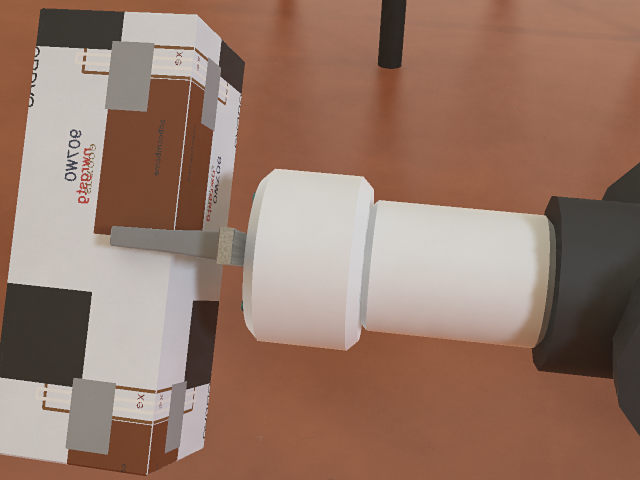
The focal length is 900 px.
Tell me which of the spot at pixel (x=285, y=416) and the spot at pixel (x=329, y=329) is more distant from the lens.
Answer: spot at pixel (x=285, y=416)
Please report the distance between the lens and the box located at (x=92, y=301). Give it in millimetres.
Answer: 354
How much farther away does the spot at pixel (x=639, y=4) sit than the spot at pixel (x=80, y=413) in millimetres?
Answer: 980
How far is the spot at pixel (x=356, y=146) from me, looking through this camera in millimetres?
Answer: 850
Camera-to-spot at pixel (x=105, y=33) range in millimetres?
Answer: 361
